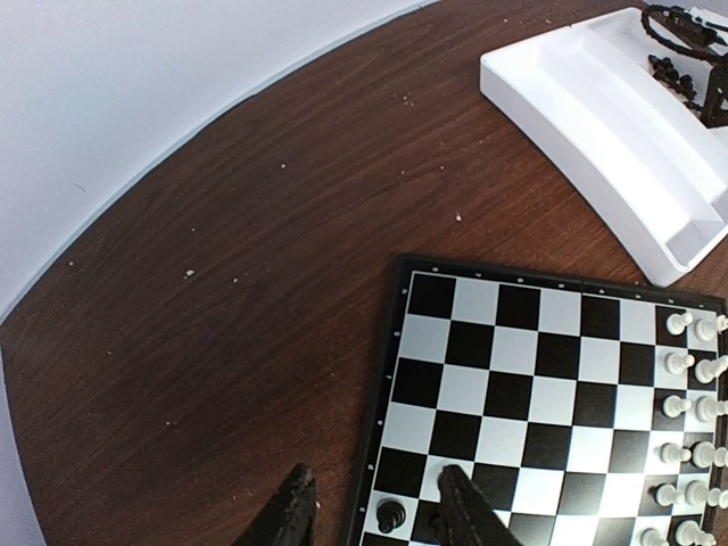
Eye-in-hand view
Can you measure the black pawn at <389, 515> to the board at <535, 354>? 14.8cm
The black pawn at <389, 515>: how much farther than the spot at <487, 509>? 15.4cm
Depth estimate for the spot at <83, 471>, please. 28.9cm
